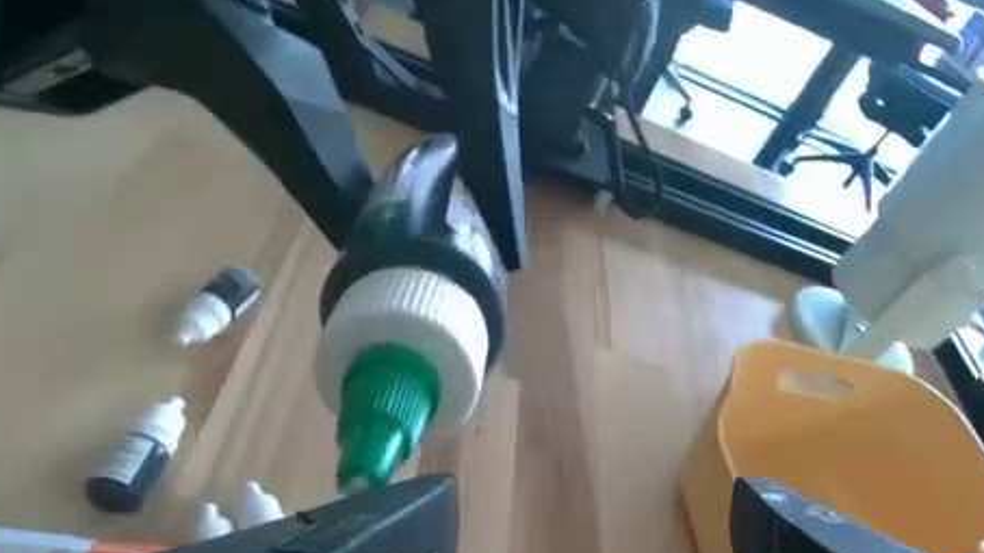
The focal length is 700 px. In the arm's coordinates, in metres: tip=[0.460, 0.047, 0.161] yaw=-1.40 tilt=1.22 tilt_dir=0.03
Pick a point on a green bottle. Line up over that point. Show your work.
Green bottle: pixel (404, 339)
Going straight down, the gripper lands: below the image
Offset right in the image ≈ -0.036 m
Offset up in the image ≈ 0.016 m
Image right, in the arm's axes = (cos(yaw), sin(yaw)) = (cos(-1.40), sin(-1.40)) = (0.170, -0.985)
Image up, in the arm's axes = (-sin(yaw), cos(yaw)) = (0.985, 0.170)
Move = offset right × image right + offset up × image up = -0.036 × (0.170, -0.985) + 0.016 × (0.985, 0.170) = (0.010, 0.038) m
Goal = tip + move = (0.460, 0.047) + (0.010, 0.038) = (0.470, 0.085) m
Length of the move = √(0.010² + 0.038²) = 0.039 m
Lined up to begin with (within 0.02 m)? 0.039 ≥ 0.02, so no
